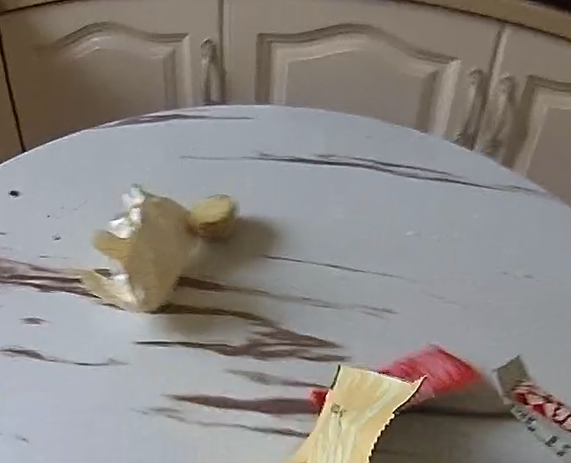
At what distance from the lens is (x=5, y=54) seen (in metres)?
0.877

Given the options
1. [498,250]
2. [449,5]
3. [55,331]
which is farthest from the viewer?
[449,5]

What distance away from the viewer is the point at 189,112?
1.572 ft

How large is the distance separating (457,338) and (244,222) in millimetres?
147

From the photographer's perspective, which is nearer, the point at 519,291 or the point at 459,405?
the point at 459,405

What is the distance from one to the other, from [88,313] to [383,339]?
0.505 feet

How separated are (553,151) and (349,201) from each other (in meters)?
0.627

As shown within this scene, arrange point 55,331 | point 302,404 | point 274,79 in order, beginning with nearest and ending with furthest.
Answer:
point 302,404 → point 55,331 → point 274,79

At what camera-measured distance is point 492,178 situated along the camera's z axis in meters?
0.400

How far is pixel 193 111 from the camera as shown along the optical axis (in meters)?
0.480

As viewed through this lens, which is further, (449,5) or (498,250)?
(449,5)

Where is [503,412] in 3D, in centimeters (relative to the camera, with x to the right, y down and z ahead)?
(10.1, 7.9, 22.5)

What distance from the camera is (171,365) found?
243mm

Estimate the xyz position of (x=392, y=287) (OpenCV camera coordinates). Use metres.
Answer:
(0.058, 0.029, 0.291)

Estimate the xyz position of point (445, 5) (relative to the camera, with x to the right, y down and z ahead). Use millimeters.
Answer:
(222, -350, 732)

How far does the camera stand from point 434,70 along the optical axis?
799mm

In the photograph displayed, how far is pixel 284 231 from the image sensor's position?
13.01 inches

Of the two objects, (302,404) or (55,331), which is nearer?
(302,404)

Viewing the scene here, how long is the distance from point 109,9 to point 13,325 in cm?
71.1

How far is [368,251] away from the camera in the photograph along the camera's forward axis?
315 millimetres

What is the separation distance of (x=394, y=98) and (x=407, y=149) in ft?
1.466

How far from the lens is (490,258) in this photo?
317mm

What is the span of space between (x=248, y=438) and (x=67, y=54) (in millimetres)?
866
